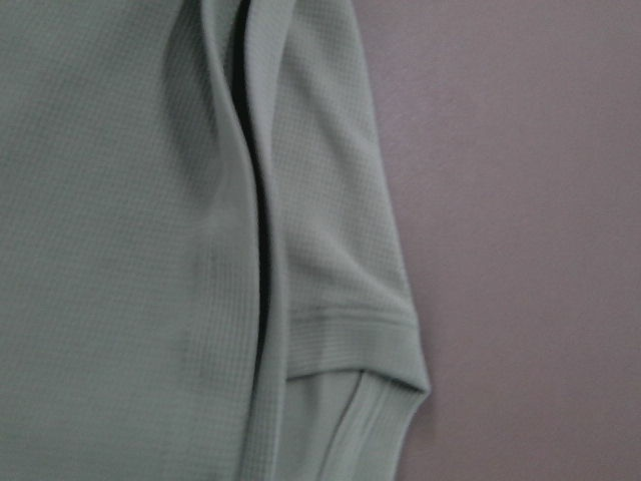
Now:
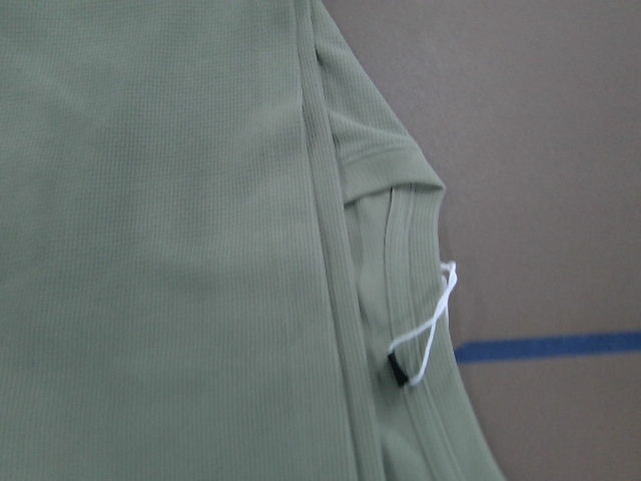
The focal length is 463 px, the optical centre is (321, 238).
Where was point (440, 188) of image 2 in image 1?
[422, 392]
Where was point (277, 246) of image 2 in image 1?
[185, 415]
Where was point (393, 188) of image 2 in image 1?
[365, 371]
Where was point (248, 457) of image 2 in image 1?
out of view
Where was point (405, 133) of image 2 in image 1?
[405, 299]
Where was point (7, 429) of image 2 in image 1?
out of view
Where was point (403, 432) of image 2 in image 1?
out of view
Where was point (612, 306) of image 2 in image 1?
out of view
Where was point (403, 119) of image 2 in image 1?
[409, 276]
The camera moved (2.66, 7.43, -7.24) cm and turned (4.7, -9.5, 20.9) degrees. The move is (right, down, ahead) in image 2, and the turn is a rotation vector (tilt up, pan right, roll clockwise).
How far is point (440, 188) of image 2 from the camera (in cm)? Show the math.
Match in image 1: (422, 392)
Lens distortion: small
With the camera's turn undone = (422, 392) rotated by (-4.7, 9.5, -20.9) degrees = (570, 380)
Disparity in y = 380 − 188 = 192 px
Pixels from centre = 380 − 238 = 142 px
Depth = (focal length × move down − pixels from centre × move ahead) ÷ disparity = (463 × 7.43 − 142 × (-7.24)) ÷ 192 = (3440.09 − (-1028.08)) ÷ 192 = 4468.17 ÷ 192 = 23.3 cm
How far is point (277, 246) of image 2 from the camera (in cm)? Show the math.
Match in image 1: (185, 415)
Lens distortion: small
With the camera's turn undone = (185, 415) rotated by (-4.7, 9.5, -20.9) degrees = (339, 479)
Disparity in y = 479 − 246 = 233 px
Pixels from centre = 479 − 238 = 241 px
Depth = (focal length × move down − pixels from centre × move ahead) ÷ disparity = (463 × 7.43 − 241 × (-7.24)) ÷ 233 = (3440.09 − (-1744.84)) ÷ 233 = 5184.93 ÷ 233 = 22.3 cm
